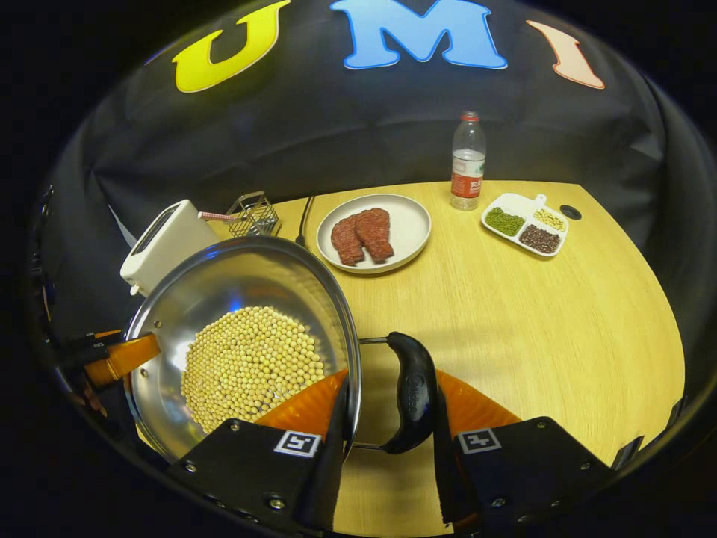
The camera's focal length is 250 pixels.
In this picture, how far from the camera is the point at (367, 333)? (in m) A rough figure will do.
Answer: 0.32 m.
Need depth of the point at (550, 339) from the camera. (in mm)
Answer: 229 mm.
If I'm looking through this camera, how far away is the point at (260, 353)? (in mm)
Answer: 202 mm.
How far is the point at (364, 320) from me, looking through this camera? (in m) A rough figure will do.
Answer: 0.34 m.
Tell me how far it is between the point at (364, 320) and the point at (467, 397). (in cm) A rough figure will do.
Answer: 25 cm.
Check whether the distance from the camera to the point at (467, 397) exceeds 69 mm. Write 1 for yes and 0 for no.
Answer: 1
